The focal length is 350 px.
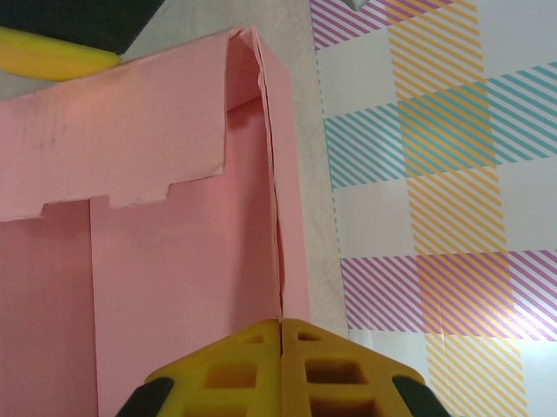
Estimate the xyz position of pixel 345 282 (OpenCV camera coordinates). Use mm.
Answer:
(81, 89, 425)

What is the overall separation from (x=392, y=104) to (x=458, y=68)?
0.072 m

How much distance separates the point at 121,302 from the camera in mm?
155

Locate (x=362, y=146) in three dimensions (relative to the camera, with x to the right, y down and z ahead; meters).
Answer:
(0.098, -0.072, 0.409)

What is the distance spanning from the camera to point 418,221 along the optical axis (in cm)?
38.4

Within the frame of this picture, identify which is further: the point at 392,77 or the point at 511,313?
the point at 392,77

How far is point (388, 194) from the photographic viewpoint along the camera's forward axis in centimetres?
39.8

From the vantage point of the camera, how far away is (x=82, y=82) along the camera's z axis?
0.319 ft

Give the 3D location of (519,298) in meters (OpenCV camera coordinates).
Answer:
(0.235, 0.088, 0.341)

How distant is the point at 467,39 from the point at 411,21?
0.201ft

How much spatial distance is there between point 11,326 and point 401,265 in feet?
1.173

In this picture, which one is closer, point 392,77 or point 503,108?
point 503,108

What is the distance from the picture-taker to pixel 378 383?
61mm

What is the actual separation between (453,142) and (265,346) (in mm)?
357

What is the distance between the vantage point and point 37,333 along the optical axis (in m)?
0.132

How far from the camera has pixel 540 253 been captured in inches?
13.04

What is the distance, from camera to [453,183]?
0.365 m

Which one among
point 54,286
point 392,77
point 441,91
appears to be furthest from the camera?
point 392,77

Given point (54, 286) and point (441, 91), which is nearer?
point (54, 286)

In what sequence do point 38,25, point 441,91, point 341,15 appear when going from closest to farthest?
point 38,25 < point 441,91 < point 341,15

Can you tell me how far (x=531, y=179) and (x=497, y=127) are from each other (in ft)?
0.193

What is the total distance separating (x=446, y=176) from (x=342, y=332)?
0.202 metres

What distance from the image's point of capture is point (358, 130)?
411 millimetres
